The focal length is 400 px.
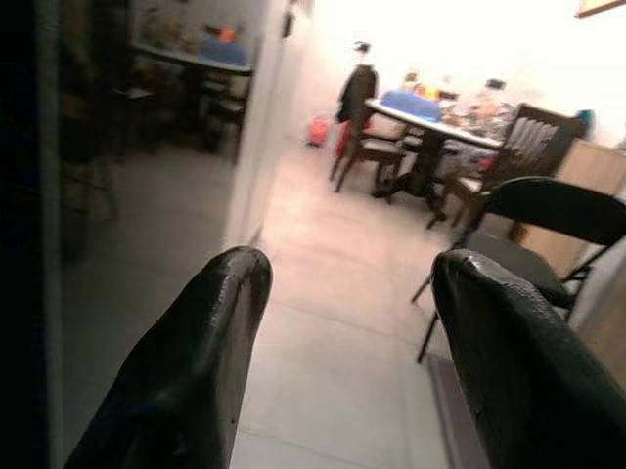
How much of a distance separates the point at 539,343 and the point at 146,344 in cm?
6.2

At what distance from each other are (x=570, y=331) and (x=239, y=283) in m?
0.059

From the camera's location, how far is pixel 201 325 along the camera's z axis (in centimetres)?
6.4

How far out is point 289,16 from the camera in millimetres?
1149

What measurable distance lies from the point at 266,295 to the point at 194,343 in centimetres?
3.9

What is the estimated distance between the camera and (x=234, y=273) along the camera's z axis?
78mm

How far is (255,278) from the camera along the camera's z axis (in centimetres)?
8.7

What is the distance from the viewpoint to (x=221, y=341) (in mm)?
63

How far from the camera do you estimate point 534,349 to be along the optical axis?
0.061 meters

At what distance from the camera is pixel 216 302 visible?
0.069 meters

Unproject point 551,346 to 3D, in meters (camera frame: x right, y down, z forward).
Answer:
(0.038, 0.018, 0.061)

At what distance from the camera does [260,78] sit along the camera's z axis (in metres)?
1.016

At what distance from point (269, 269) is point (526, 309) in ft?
0.189

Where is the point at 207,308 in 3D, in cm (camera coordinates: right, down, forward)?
(-1.8, 1.3, 6.7)

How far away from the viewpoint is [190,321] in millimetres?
64

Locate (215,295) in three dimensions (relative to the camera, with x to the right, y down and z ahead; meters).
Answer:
(-0.017, 0.012, 0.071)
